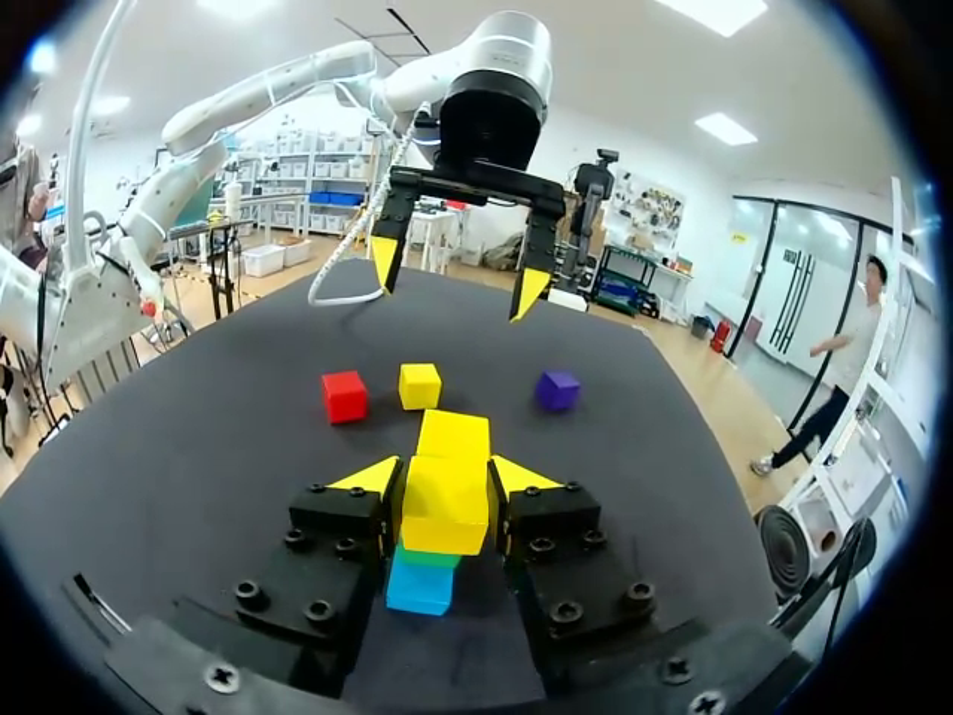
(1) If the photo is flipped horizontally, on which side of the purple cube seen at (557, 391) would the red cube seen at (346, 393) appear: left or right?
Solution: Right
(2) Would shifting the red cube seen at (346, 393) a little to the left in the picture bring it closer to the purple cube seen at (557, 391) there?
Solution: No
